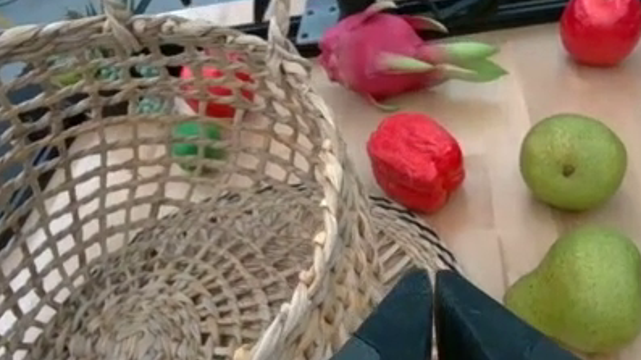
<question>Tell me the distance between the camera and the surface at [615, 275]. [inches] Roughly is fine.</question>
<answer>12 inches</answer>
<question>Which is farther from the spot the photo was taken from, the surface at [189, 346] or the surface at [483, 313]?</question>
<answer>the surface at [189, 346]</answer>
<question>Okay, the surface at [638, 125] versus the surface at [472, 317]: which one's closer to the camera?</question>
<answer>the surface at [472, 317]</answer>
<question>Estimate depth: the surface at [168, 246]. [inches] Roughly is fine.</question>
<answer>19 inches</answer>
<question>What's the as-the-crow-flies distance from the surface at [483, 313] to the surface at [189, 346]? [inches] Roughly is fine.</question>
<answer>14 inches</answer>
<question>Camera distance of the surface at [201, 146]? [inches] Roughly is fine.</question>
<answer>18 inches</answer>
